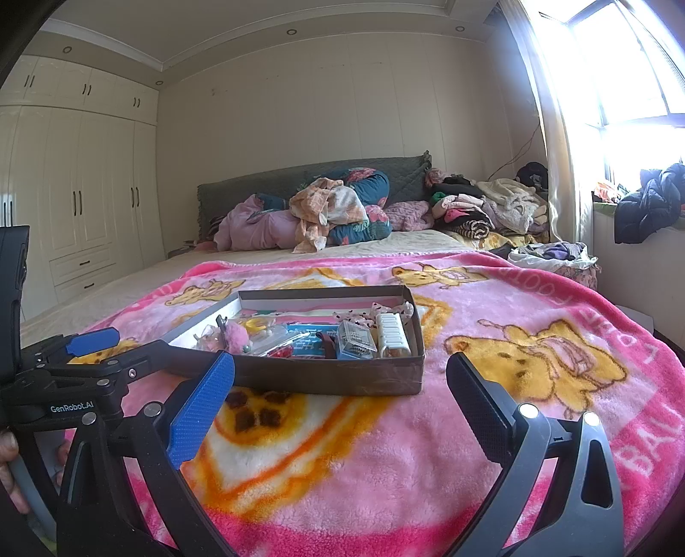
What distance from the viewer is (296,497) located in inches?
5.02

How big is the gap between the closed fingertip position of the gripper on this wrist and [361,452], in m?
0.09

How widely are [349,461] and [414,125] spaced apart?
2.53m

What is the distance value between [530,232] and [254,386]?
179.5 cm

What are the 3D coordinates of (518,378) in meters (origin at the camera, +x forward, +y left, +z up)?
(0.190, -0.164, -0.089)

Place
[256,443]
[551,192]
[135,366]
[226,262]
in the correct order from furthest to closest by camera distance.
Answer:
[551,192], [226,262], [256,443], [135,366]

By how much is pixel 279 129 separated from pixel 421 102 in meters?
1.37

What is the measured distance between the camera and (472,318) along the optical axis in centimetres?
33.9

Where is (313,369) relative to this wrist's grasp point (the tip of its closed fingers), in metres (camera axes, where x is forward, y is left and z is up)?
(0.085, 0.024, -0.038)

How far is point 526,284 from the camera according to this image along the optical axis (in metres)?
0.41

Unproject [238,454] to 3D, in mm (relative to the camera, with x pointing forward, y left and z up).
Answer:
(159, 78, -132)

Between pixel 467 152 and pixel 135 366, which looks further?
pixel 467 152

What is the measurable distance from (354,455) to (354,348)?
0.313 feet

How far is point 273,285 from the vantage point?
2.028 ft

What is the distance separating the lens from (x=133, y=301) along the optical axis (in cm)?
66.9

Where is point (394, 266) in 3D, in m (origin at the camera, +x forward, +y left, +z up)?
(0.656, -0.138, 0.039)

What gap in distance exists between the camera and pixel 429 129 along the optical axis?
2.03 m

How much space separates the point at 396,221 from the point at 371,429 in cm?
162.3

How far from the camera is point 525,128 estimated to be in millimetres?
1523

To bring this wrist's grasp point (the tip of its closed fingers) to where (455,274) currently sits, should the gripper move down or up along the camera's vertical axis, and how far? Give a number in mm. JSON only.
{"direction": "up", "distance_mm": 53}

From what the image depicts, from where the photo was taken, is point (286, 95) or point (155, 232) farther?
point (155, 232)

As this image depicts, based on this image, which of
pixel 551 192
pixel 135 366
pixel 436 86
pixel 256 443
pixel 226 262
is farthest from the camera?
pixel 436 86

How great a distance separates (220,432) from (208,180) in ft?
9.03

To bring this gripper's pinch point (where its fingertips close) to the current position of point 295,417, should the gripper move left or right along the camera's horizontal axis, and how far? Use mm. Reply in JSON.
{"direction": "left", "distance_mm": 39}

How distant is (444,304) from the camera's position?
40.1 centimetres

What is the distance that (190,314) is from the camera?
17.51 inches

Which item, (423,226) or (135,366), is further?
(423,226)
